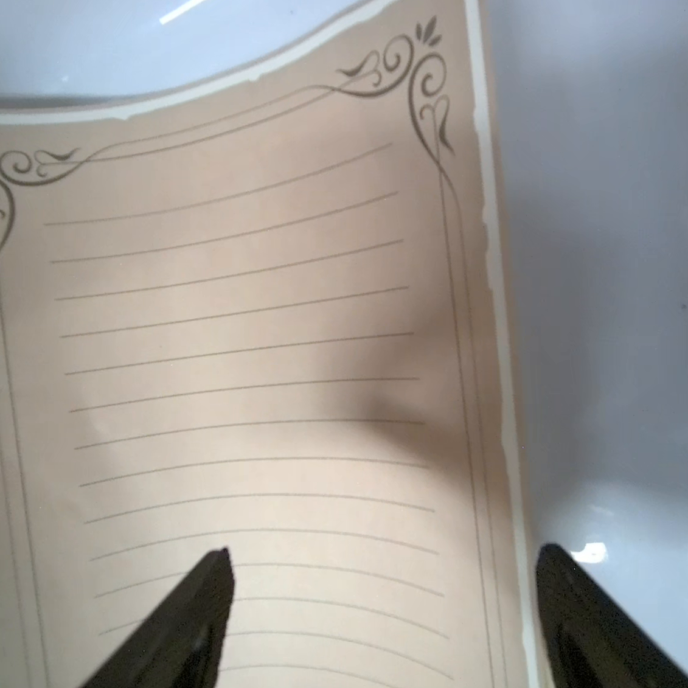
(1) Which direction, left or right, aligns the end effector with the paper seen at 213,298?
Solution: left
(2) Based on the hand-eye camera, up or down to aim at the paper seen at 213,298?
Solution: up
